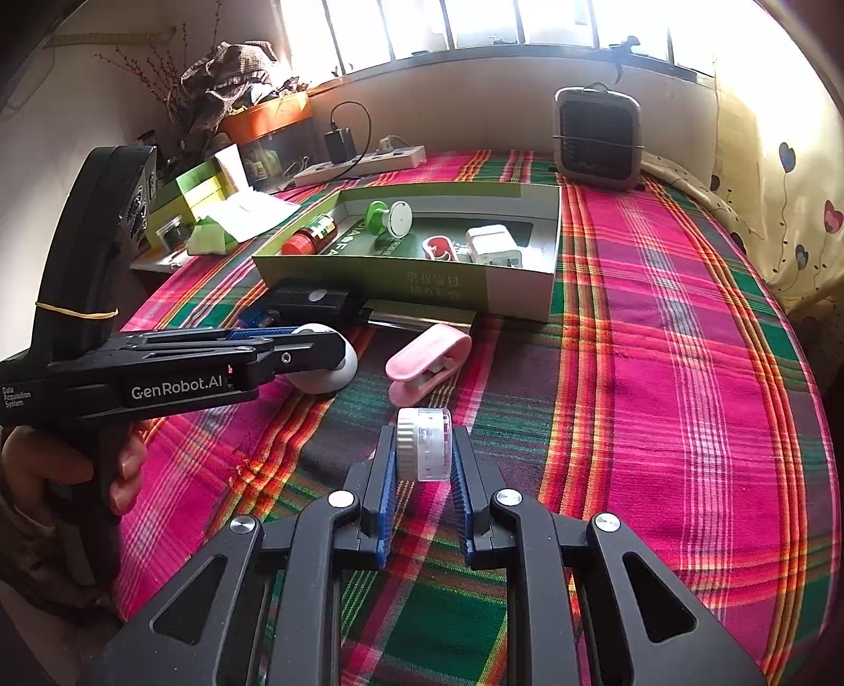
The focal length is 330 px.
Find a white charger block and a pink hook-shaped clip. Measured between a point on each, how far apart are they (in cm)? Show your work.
White charger block: at (494, 246), depth ≈ 21.1 cm
Pink hook-shaped clip: at (432, 358), depth ≈ 14.9 cm
Gap across the image ≈ 8.8 cm
Depth gap = 21.1 − 14.9 = 6.2 cm
Distance = √(gap across the image² + depth gap²) = √(8.8² + 6.2²) = 10.8 cm
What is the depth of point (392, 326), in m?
0.20
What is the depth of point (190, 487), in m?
0.14
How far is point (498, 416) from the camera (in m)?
0.15
